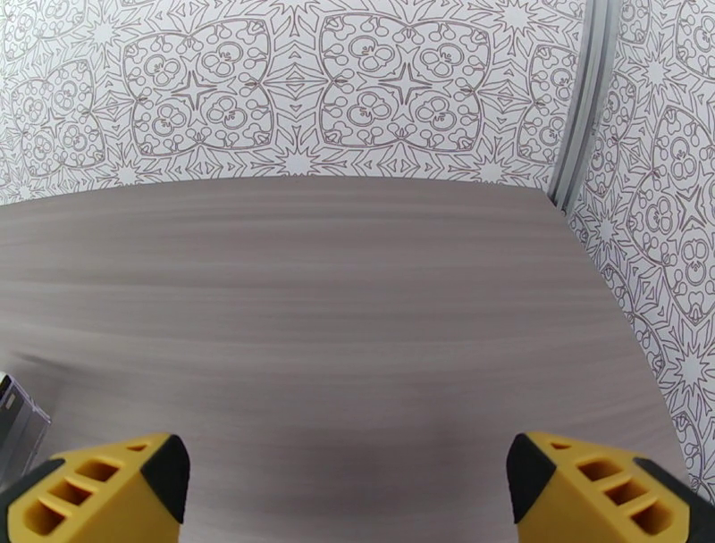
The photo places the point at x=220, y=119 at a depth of 398 mm.
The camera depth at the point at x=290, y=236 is 335 mm.
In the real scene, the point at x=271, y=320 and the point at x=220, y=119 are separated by 276 mm, point to point.
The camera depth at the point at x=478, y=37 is 346 mm.
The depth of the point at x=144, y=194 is 392 mm.
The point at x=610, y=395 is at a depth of 211 mm.
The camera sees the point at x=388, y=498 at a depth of 170 mm.
